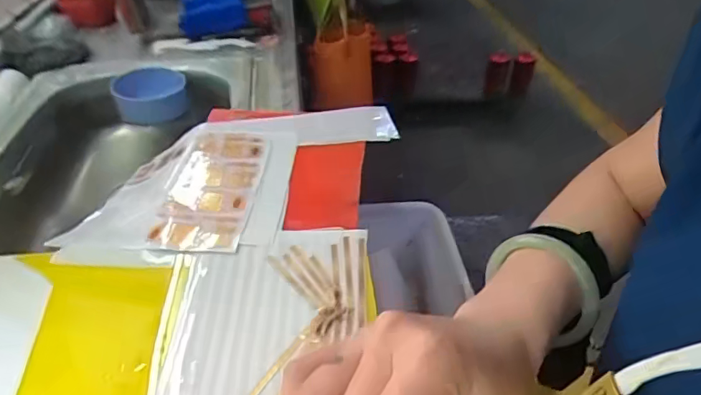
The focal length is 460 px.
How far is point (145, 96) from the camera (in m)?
0.747
